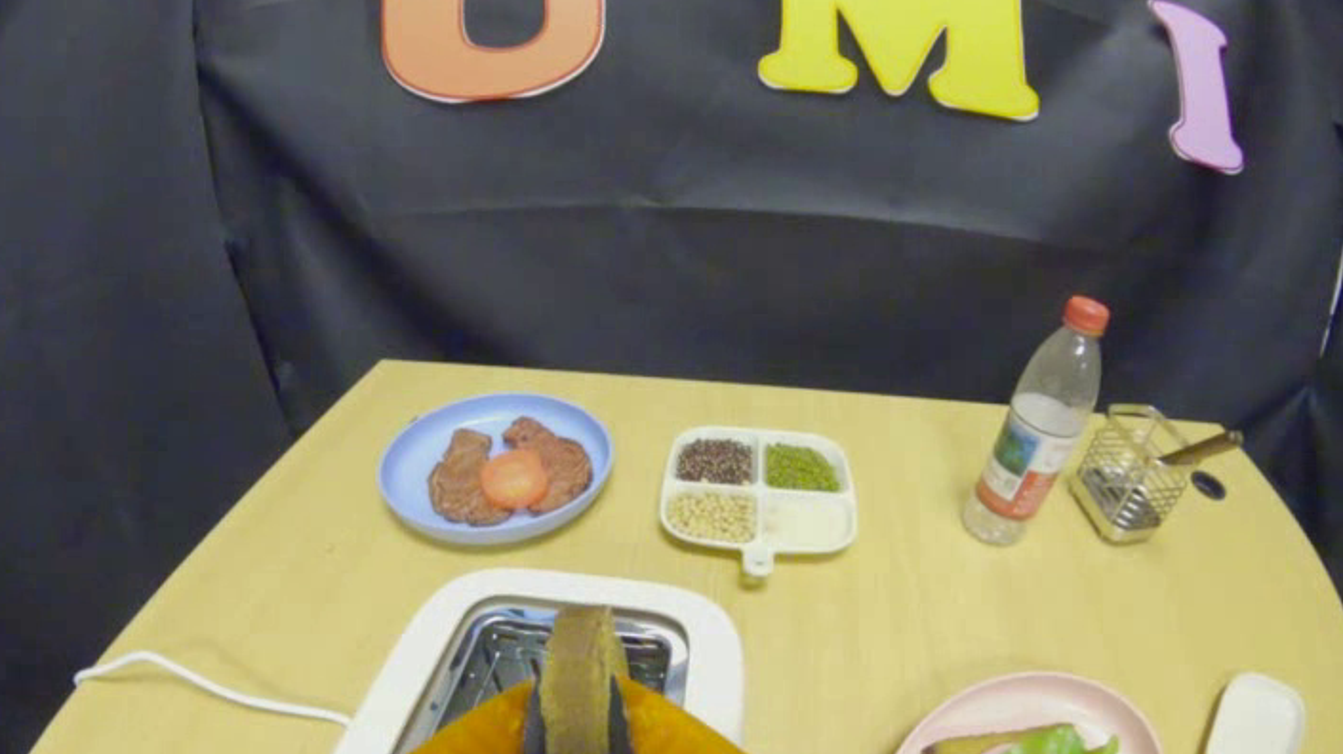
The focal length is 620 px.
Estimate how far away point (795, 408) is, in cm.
63.8
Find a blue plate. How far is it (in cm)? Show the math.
Position in the image: (486, 412)
Edge pixels: (381, 493), (612, 446)
Apparent span = sqrt((612 - 381)**2 + (493 - 446)**2) = 236 px
Real span ~ 20.0 cm
Distance from the camera = focal length * real span / apparent span = 620 * 20.0 / 236 = 52.5 cm
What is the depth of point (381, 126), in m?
0.628
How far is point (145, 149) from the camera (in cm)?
50.3
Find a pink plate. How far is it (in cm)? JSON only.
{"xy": [1037, 697], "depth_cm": 26.9}
